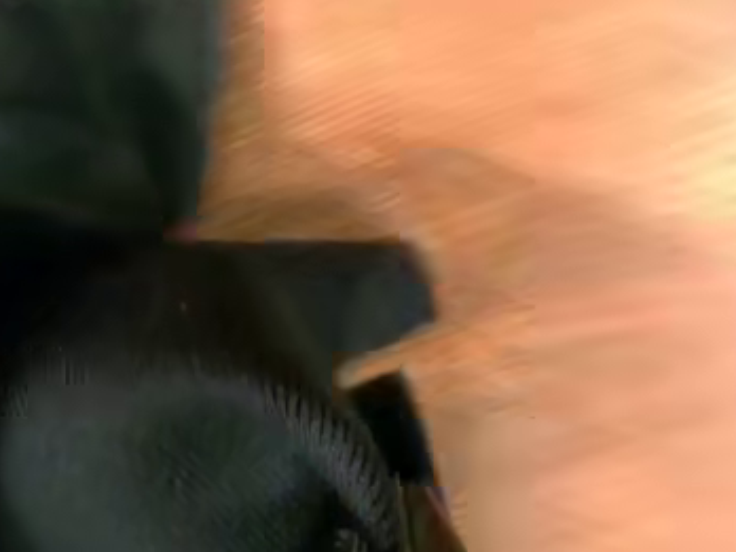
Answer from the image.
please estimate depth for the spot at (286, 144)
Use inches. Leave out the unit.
6.0
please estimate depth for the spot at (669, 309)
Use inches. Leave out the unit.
5.7
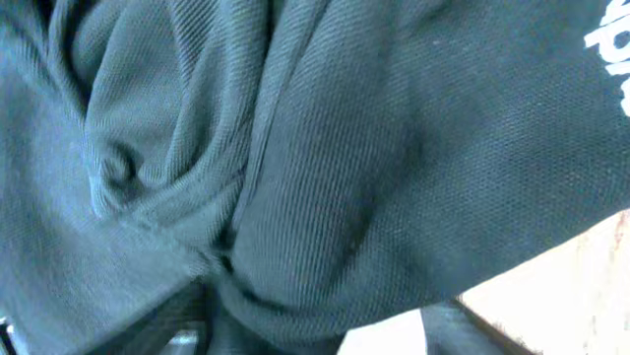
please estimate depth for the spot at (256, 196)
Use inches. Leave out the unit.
2.8
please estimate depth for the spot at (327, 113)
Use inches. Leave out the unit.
2.4
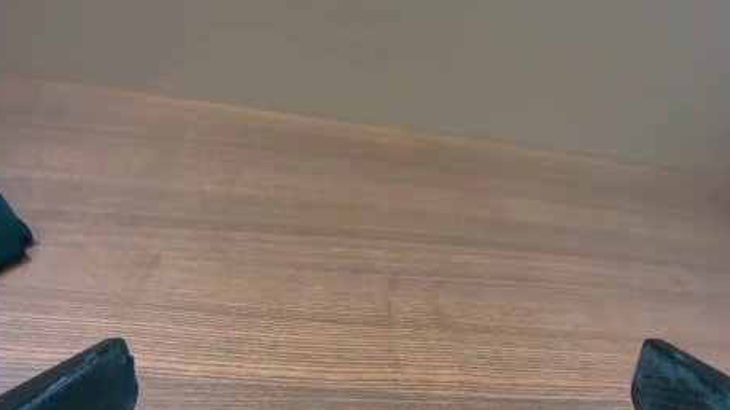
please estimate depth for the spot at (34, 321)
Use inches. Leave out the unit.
11.9
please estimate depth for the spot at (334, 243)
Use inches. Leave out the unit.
16.2
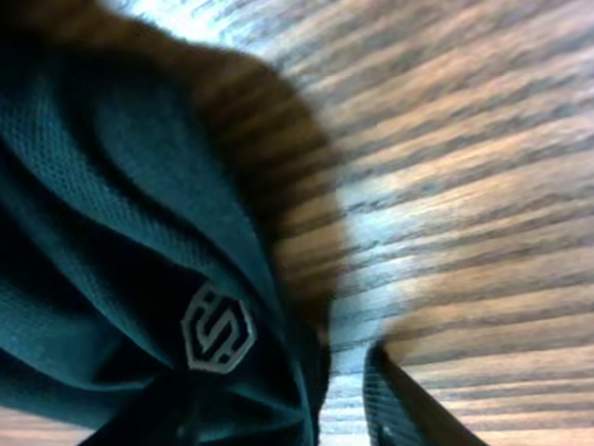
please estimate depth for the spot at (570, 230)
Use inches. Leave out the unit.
2.4
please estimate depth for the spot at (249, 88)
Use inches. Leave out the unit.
2.4
